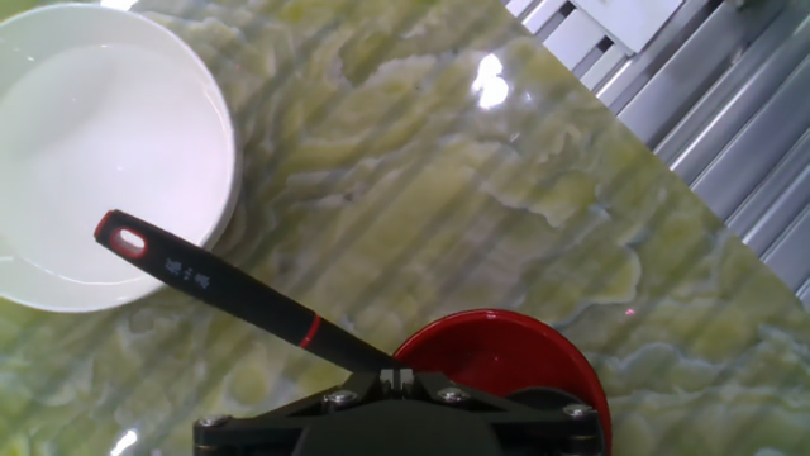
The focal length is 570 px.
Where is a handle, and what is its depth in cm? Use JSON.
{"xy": [167, 257], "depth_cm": 30.8}
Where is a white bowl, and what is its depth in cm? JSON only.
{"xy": [117, 128], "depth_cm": 39.9}
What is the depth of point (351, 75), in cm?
43.0
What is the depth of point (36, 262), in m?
0.363
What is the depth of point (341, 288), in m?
0.424
